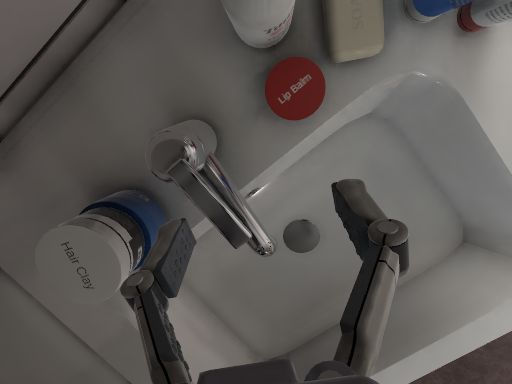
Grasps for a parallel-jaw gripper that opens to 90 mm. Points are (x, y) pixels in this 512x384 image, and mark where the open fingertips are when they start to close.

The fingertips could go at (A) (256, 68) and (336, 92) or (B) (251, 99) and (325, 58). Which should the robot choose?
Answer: B

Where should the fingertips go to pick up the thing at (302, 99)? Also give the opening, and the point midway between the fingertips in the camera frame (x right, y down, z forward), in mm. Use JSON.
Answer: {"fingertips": [[264, 119], [322, 61]], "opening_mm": 80, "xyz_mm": [38, -103, 294]}

